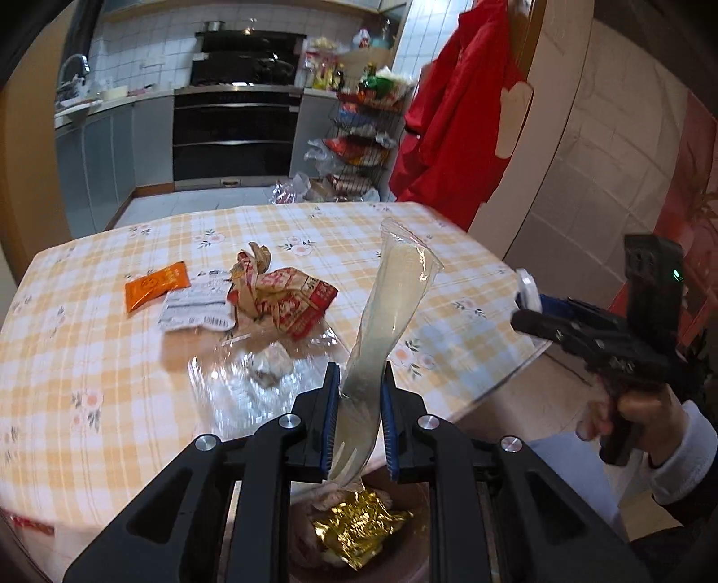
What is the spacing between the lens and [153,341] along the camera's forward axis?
288mm

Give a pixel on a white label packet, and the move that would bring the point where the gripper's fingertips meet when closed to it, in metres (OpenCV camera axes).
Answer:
(197,309), offset (-0.204, -0.021, 0.180)

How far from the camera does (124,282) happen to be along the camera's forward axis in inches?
13.48

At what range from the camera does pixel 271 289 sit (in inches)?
12.51

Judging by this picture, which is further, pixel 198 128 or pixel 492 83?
pixel 198 128

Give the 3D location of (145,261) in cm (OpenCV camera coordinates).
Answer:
(-38.5, -6.7, 39.0)

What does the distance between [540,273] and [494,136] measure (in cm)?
68.4

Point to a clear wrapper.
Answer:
(390, 309)

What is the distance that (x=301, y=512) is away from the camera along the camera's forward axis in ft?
1.074

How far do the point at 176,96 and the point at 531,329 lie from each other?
211.2 centimetres

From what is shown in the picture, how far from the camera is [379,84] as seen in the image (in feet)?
3.724

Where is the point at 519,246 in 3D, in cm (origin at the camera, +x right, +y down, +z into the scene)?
(74.0, -23.4, 109.2)

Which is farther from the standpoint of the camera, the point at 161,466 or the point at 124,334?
the point at 124,334

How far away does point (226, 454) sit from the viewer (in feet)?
0.209

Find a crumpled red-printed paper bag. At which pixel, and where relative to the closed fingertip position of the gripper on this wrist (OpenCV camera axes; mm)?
(278,292), offset (-93, -42, 191)

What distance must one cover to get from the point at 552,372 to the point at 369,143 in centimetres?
158.1

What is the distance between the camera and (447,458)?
0.207 ft

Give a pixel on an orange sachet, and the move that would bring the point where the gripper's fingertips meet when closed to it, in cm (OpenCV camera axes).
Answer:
(155, 287), offset (-30.8, -5.1, 20.9)

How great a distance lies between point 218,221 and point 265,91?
1529mm

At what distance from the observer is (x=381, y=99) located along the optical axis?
1.216 metres
